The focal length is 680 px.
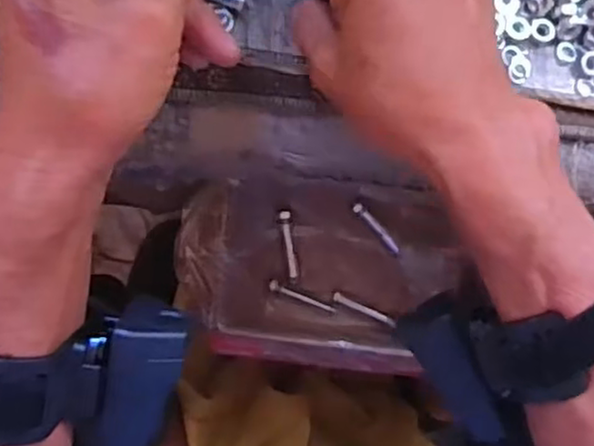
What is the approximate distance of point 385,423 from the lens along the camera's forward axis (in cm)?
76.3

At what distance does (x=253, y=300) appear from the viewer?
20.66 inches

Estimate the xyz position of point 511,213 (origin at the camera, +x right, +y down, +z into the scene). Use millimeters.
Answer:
(86, -4, 266)

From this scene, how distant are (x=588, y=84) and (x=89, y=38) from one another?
264 millimetres

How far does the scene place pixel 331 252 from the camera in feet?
1.789

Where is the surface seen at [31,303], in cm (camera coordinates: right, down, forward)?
(-9.9, 3.0, 25.9)

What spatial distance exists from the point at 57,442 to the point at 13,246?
0.094 meters

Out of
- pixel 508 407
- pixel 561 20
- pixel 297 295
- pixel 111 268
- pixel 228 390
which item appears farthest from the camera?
pixel 111 268

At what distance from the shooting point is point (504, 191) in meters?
0.266

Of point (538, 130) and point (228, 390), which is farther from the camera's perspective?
point (228, 390)

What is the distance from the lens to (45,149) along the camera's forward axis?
0.245 meters

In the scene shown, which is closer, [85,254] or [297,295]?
[85,254]

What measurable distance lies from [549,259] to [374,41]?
112 millimetres

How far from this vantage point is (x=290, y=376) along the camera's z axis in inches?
29.15

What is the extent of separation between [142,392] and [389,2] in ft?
0.620

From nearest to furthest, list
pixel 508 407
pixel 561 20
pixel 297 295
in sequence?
1. pixel 508 407
2. pixel 561 20
3. pixel 297 295

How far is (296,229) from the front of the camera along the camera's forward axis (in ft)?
1.782

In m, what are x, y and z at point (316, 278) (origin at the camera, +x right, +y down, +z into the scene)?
(0.016, 0.044, 0.544)

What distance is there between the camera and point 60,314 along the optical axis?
271mm

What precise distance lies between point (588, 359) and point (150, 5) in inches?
8.43

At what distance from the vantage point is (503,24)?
1.178 feet

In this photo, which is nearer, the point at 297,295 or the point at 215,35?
the point at 215,35

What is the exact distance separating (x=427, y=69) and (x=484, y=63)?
29 mm
